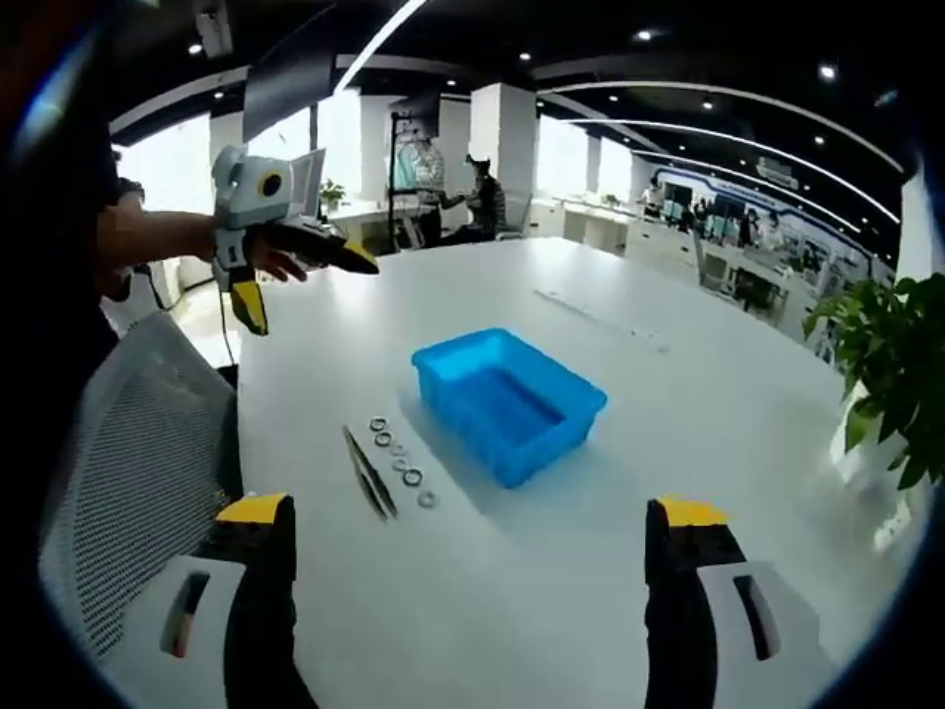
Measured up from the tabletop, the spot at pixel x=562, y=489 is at 0.0cm.
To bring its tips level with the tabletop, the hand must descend 10.2cm.
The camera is 22.1cm above the tabletop.
